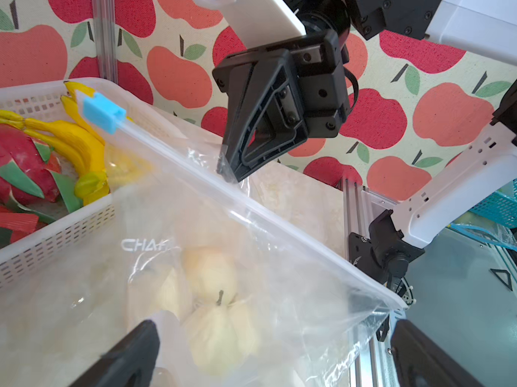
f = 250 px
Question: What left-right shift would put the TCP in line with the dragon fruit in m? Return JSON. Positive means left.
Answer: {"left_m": 0.35}

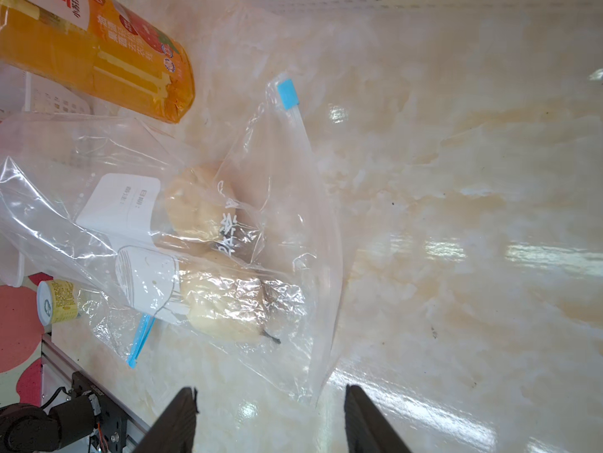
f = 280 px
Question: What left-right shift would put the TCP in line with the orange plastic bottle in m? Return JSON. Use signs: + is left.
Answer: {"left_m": 0.17}

